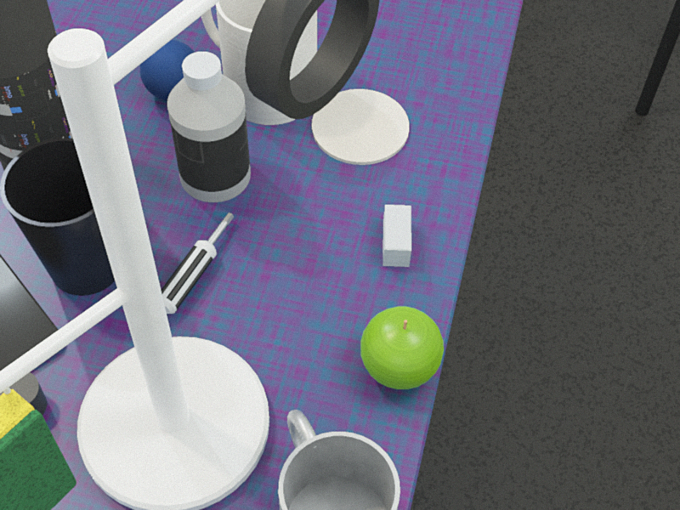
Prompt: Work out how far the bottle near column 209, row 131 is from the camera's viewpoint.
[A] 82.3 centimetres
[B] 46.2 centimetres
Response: [A]

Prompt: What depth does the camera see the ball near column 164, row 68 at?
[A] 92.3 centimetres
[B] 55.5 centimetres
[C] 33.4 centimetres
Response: [A]

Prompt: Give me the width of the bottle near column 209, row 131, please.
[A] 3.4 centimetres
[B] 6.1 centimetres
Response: [B]

